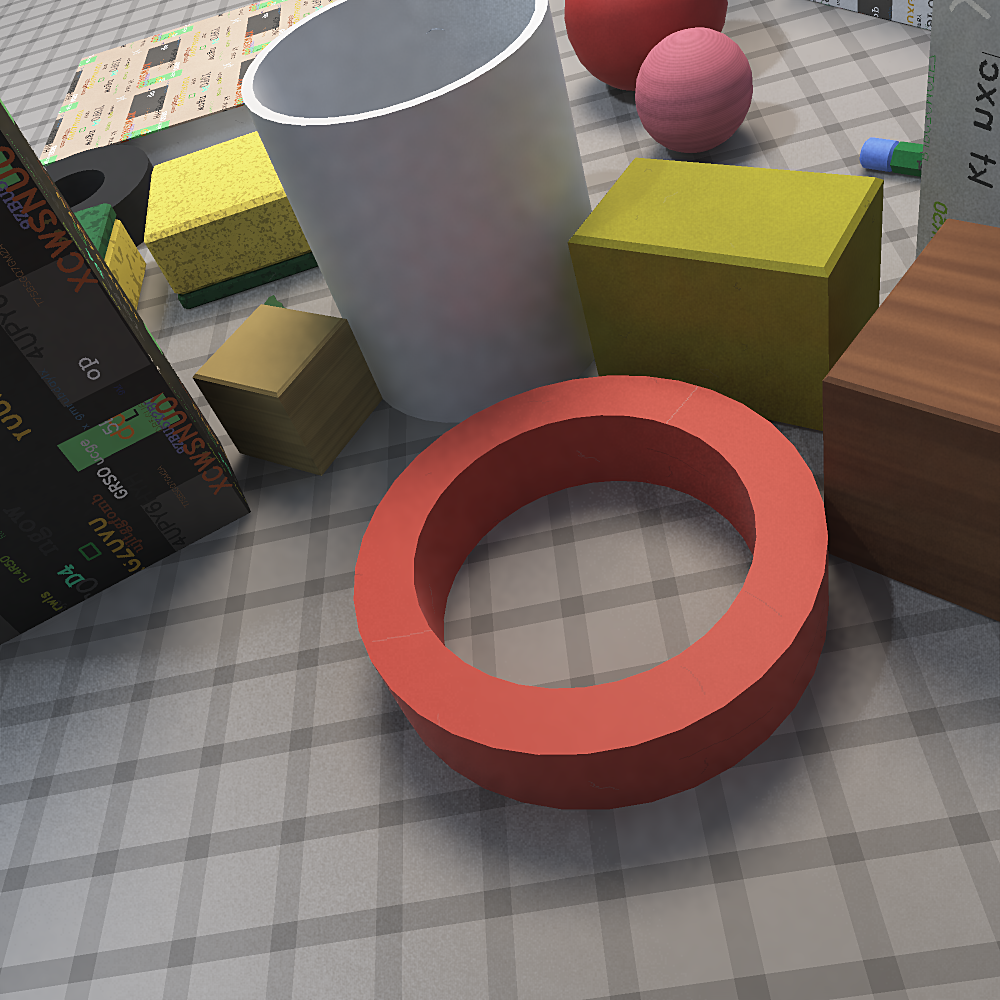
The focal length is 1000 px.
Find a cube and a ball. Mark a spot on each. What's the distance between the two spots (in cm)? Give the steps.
Cube: pixel (290, 387), depth ≈ 26.9 cm
Ball: pixel (694, 90), depth ≈ 32.5 cm
Difference in the image plane ≈ 15.8 cm
Depth difference = 32.5 - 26.9 = 5.6 cm
Total distance = √(difference in the image plane² + depth difference²) = √(15.8² + 5.6²) = 16.8 cm
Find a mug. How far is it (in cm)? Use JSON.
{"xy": [434, 190], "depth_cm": 23.5}
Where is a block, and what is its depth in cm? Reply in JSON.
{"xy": [731, 278], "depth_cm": 23.1}
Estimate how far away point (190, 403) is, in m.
0.28
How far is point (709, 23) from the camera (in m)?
0.36
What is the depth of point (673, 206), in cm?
24.6
